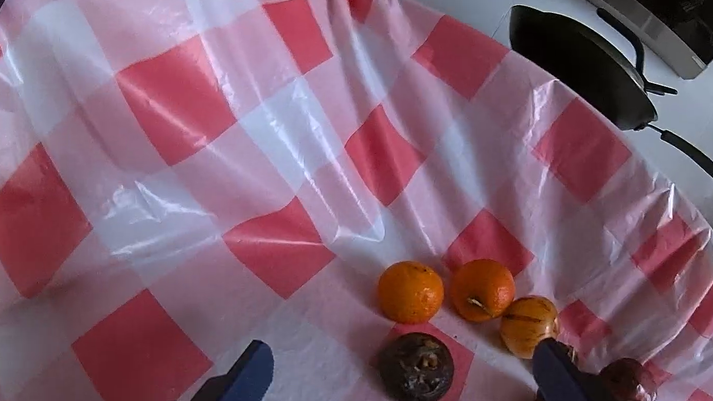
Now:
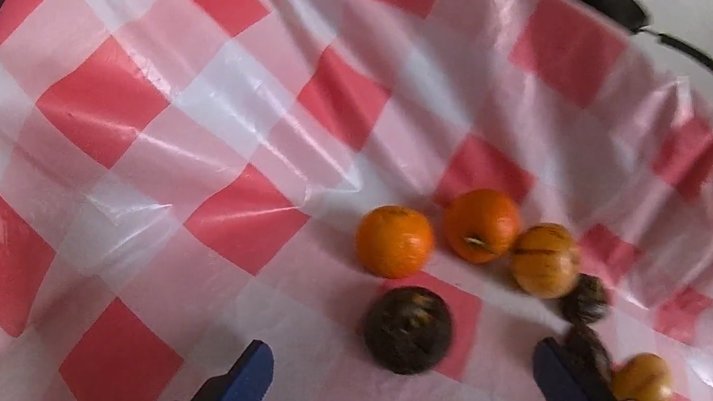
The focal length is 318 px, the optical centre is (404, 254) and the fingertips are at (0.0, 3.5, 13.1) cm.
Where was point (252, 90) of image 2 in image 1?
[310, 130]
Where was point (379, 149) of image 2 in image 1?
[405, 208]
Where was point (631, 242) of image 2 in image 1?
[605, 320]
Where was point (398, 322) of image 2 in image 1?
[413, 360]
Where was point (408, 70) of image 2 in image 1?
[444, 142]
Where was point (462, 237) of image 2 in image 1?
[466, 297]
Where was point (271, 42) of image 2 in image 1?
[331, 87]
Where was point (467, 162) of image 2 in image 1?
[476, 234]
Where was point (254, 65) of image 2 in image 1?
[316, 107]
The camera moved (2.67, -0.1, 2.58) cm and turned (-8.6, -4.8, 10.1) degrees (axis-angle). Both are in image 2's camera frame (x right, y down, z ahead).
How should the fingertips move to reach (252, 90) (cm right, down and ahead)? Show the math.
Same point in image 1: (310, 130)
Lens distortion: too large to triangulate
Depth by eye: about 14.8 cm
Right of the camera: about -8.6 cm
Down from the camera: about -9.3 cm
Offset = (right, down, depth) - fingertips = (-8.6, -9.3, 14.8) - (0.0, 3.5, 13.1) = (-8.6, -12.8, 1.7) cm
Would the fingertips close on that exact spot? no
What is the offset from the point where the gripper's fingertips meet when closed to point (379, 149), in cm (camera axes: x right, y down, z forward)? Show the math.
Same point in image 1: (405, 208)
Lens distortion: small
With the camera's turn undone = (405, 208) rotated by (8.6, 4.8, -10.1) degrees = (419, 156)
Shift in x = 419 - 379 = 40 px
Pixels from centre = 419 - 404 = 15 px
Depth = (focal length * move right - pixels from centre * move ahead) / shift = (318 * 2.67 - 15 * 2.58) / 40 = (849.06 - 38.7) / 40 = 810.36 / 40 = 20.3 cm
Right of the camera: about -1.6 cm
Down from the camera: about -7.0 cm
Offset = (right, down, depth) - fingertips = (-1.6, -7.0, 20.3) - (0.0, 3.5, 13.1) = (-1.6, -10.5, 7.2) cm
Would the fingertips close on that exact spot? no
